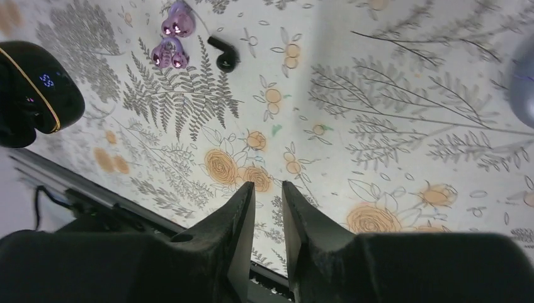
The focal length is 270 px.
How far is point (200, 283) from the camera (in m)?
0.054
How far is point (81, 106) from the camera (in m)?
0.175
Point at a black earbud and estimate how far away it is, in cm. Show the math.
Position in the image: (227, 60)
Edges: (219, 40), (231, 71)
Size in pixels = √((231 − 219)² + (71 − 40)²) = 33 px
Physical size ≈ 2.6 cm
Depth = focal length × physical size ÷ size in pixels = 270 × 2.6 ÷ 33 = 21.3 cm
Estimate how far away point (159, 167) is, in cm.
32.1
